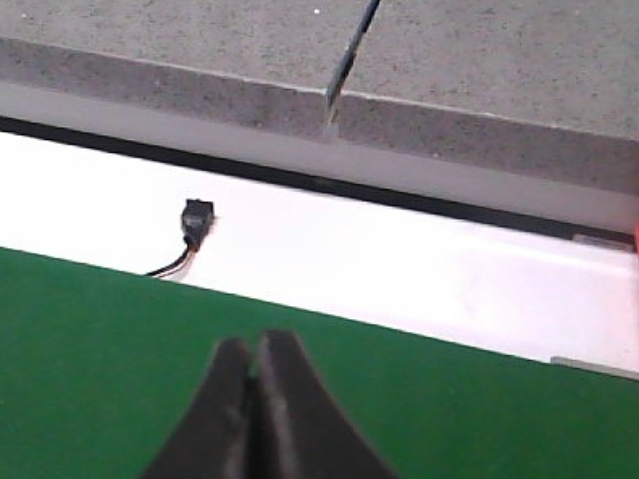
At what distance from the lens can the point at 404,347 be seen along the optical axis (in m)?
0.401

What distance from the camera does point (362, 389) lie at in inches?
15.02

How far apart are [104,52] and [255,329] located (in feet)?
0.840

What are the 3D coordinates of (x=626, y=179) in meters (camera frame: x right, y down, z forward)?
(0.191, -0.038, 0.518)

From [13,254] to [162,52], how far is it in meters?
0.192

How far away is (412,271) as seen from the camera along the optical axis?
0.539m

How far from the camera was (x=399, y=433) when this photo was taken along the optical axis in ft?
1.204

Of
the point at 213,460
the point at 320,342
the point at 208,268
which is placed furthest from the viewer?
the point at 208,268

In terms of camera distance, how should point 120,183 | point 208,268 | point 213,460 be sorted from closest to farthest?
point 213,460, point 208,268, point 120,183

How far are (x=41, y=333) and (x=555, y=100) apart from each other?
0.348 metres

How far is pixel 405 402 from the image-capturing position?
37.8cm

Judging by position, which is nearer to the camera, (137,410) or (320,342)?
(137,410)

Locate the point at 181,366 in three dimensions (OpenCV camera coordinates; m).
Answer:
(-0.066, 0.061, 0.384)

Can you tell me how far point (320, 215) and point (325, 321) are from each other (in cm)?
17.6

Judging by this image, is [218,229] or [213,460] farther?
[218,229]

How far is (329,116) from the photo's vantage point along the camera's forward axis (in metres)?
0.535

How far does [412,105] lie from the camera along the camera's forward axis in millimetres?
517

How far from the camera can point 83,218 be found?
559 millimetres

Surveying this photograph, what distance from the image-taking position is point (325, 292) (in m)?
0.520

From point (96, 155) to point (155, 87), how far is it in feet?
0.314

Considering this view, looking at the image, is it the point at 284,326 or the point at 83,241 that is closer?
the point at 284,326

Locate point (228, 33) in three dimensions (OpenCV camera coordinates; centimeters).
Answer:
(-6.6, -15.1, 57.0)

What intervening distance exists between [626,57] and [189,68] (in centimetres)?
30.5
